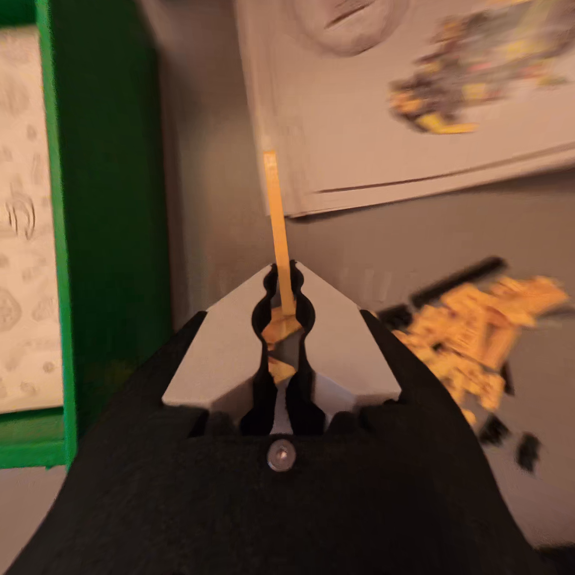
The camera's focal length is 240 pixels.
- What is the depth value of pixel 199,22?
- 18.0 centimetres.
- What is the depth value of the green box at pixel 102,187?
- 10.6 centimetres.
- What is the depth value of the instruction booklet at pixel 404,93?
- 17.7 centimetres.
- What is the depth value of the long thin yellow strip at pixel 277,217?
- 14.6 centimetres.
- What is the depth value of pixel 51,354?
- 16.3 centimetres.
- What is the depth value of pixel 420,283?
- 18.3 centimetres.
